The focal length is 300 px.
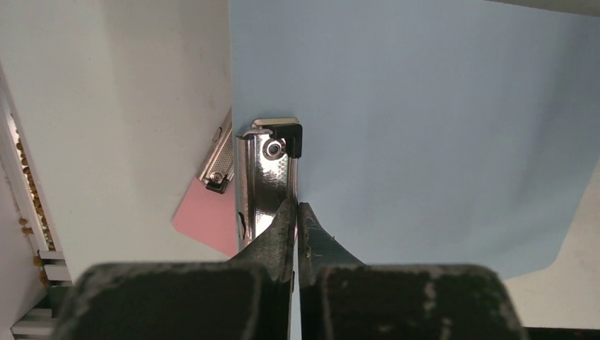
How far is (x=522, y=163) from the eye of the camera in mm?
253

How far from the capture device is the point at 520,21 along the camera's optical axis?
211 millimetres

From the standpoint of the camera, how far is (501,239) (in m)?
0.28

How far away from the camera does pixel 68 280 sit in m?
0.34

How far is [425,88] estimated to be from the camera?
0.22m

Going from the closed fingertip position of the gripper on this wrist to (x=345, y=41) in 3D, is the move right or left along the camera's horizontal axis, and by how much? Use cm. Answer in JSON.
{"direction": "right", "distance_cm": 3.0}

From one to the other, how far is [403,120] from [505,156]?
10.0 cm

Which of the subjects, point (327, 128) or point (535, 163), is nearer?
point (327, 128)

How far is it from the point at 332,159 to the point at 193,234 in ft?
0.55

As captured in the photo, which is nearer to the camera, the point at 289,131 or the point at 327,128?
the point at 289,131

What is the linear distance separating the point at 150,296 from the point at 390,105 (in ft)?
0.68

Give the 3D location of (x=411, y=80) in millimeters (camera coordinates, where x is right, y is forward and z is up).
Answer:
(77, 212, 64)

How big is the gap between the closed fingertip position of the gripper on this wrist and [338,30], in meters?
0.12

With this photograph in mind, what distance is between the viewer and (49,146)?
0.889ft

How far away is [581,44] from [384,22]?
0.15 metres

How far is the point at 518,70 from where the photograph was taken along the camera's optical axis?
224mm

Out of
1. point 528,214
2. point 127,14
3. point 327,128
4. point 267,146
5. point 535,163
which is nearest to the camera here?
point 267,146

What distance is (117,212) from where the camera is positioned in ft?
0.96

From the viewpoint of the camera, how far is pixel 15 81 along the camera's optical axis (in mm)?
252

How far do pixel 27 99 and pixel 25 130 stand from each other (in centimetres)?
2.9

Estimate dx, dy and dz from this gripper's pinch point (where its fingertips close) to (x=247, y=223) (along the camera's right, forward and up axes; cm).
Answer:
(-2.5, -0.2, -0.8)

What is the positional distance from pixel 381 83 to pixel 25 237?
42.6 cm

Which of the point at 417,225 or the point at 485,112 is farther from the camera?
the point at 417,225

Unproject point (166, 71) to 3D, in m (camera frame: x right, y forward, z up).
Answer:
(-0.109, 0.245, 0.081)

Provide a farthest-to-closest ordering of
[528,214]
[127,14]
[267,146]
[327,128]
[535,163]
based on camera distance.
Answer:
[528,214]
[535,163]
[127,14]
[327,128]
[267,146]

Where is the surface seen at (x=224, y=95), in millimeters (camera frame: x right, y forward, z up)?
(-63, 250, 62)

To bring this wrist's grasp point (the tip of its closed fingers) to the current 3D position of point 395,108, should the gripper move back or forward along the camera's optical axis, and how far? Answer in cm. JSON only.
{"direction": "forward", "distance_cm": 6.8}
